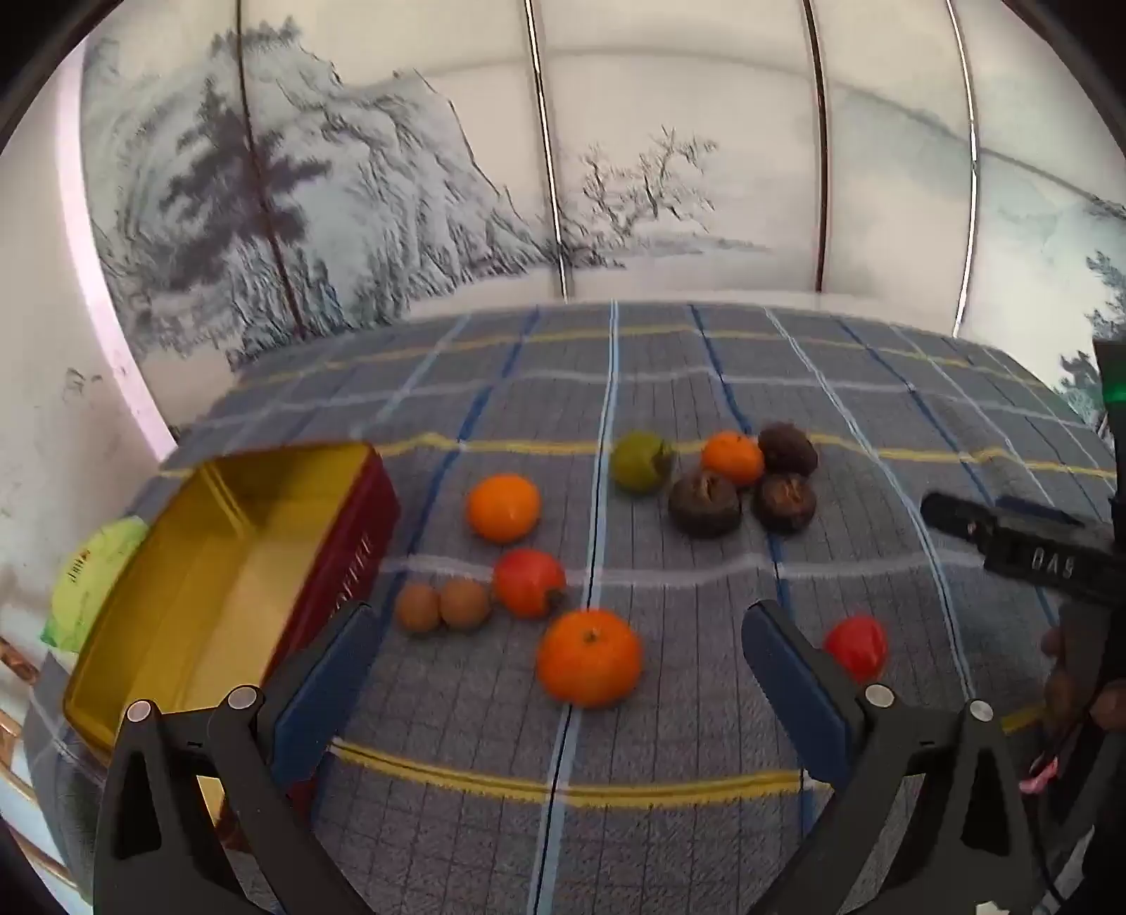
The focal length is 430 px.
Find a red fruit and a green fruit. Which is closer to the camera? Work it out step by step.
Red fruit: at (858, 640), depth: about 16.4 cm
Green fruit: at (642, 455), depth: about 28.7 cm
Compare the depths: 16.4 < 28.7
Closer to the camera: red fruit
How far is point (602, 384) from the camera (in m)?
0.45
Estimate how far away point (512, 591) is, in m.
0.22
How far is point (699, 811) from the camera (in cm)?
12.8
